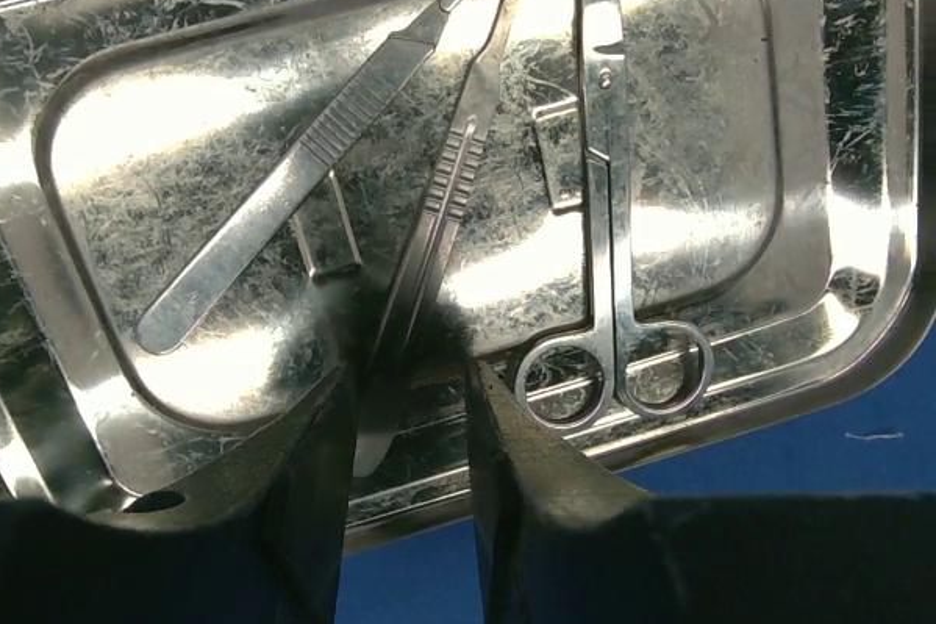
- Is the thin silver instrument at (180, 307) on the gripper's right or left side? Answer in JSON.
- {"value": "left"}
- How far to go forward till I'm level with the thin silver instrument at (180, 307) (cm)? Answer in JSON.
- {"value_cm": 0.7}
